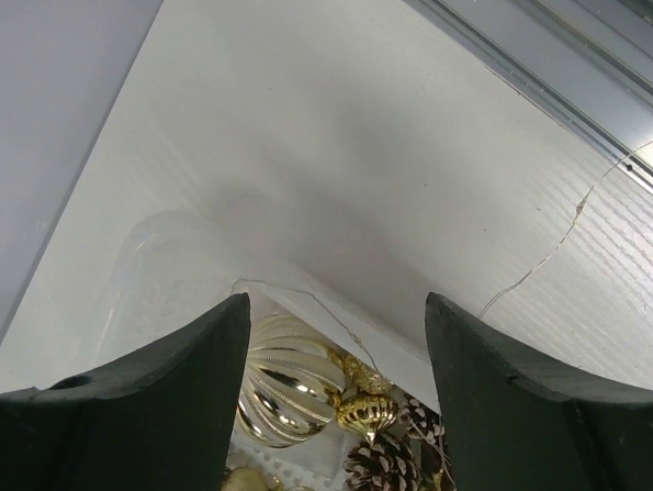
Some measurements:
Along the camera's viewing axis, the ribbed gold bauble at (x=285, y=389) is 9.1 in out.
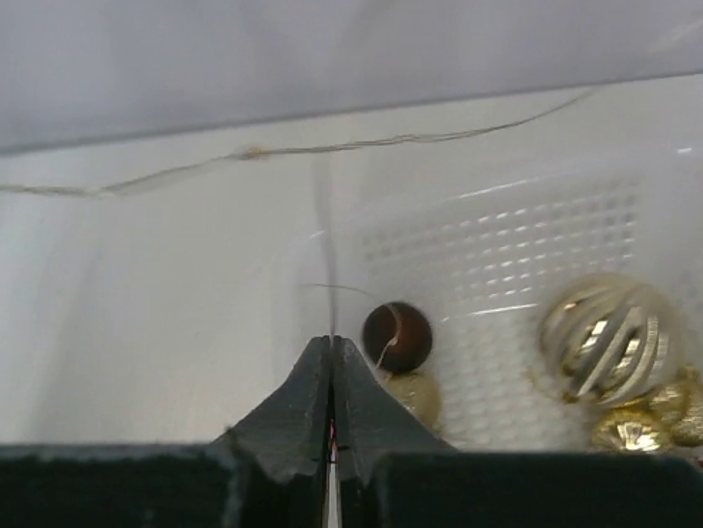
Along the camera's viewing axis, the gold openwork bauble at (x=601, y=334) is 11.6 in out.
